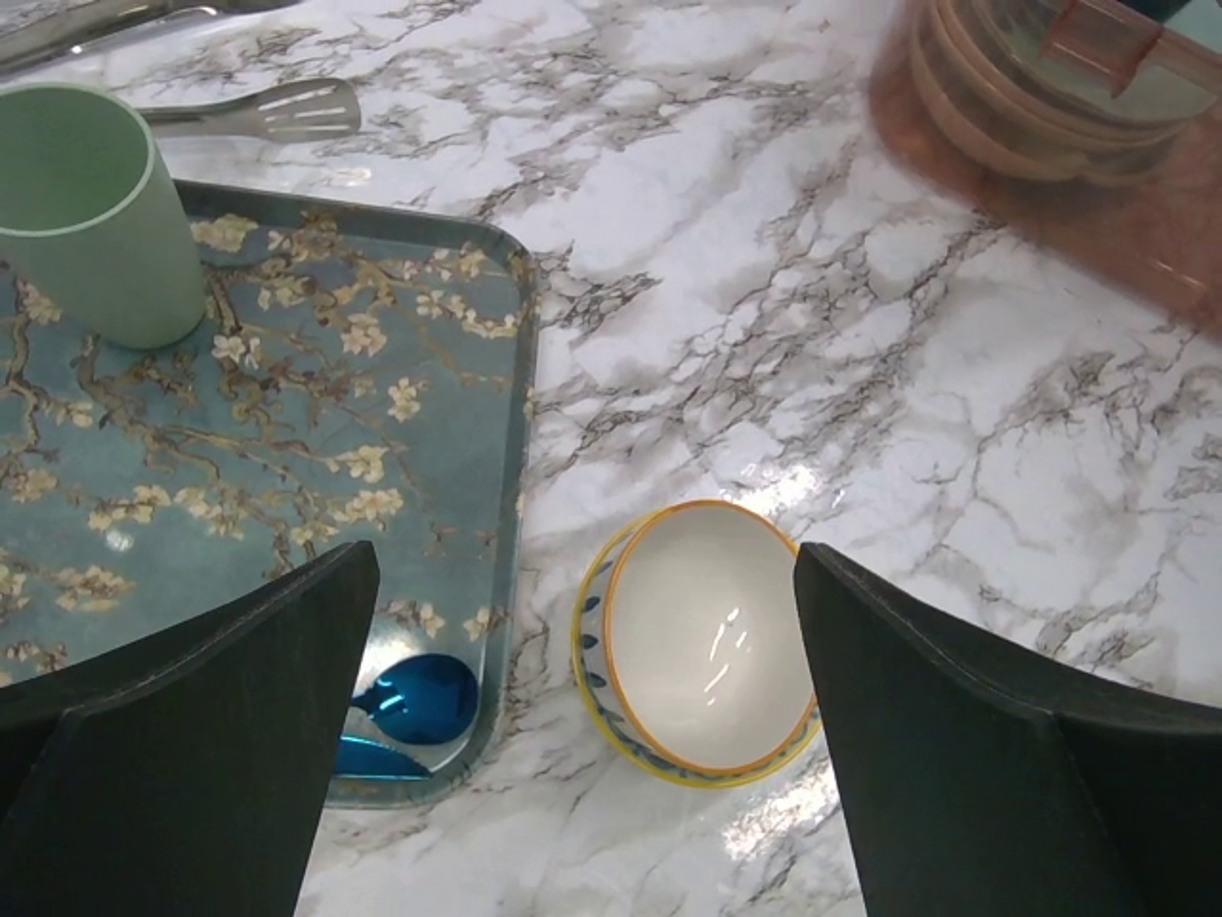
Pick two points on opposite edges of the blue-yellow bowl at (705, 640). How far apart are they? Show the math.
Real size ≈ 11.7 cm
Opposite edges: (672, 507), (707, 785)
Size in pixels = √((707 − 672)² + (785 − 507)²) = 280 px
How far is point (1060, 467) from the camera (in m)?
0.45
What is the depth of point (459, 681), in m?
0.33
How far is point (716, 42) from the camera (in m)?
0.53
